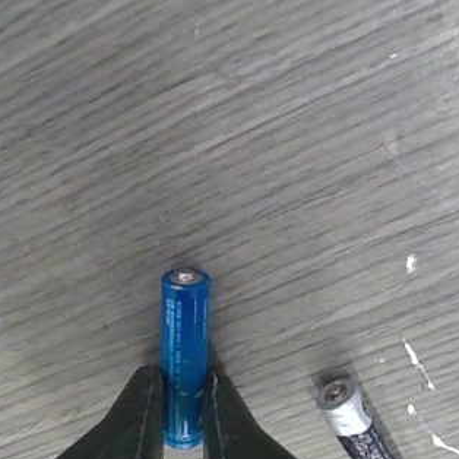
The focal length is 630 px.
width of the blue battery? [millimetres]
10
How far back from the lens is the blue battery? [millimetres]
132
